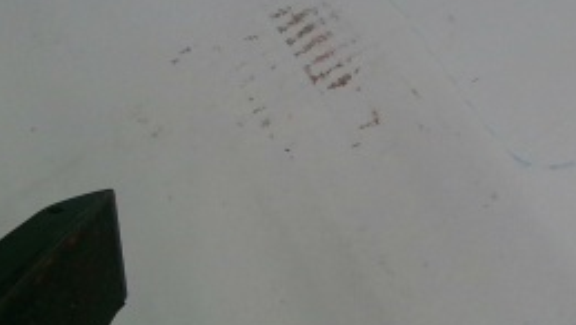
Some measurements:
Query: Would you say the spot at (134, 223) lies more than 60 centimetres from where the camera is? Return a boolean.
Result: False
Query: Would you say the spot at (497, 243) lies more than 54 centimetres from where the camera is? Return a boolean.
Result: False
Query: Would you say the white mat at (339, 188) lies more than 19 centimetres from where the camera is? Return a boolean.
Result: True
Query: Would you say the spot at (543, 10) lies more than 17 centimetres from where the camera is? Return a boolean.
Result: True
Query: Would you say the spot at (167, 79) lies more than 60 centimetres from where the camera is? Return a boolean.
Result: False
